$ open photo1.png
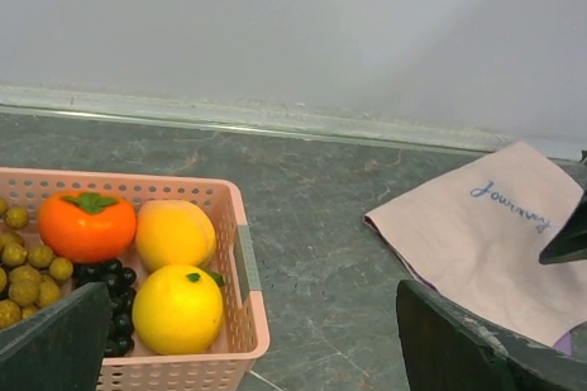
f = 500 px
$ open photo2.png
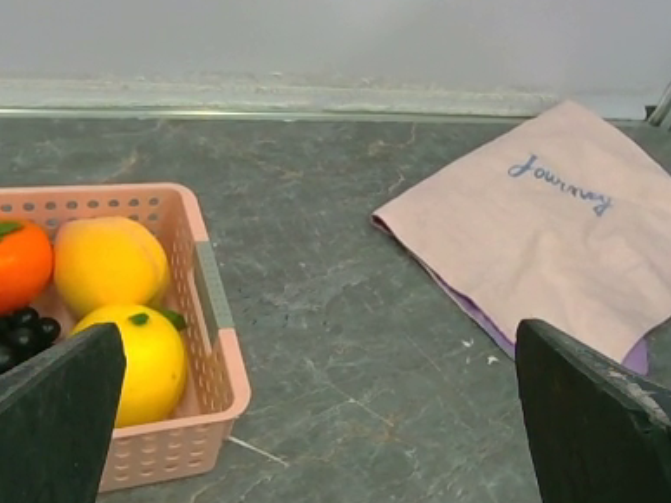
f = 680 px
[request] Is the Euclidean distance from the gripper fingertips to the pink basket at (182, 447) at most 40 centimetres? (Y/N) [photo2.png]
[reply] Y
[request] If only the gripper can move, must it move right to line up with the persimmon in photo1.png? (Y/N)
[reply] N
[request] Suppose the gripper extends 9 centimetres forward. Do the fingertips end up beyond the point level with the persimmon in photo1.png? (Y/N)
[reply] N
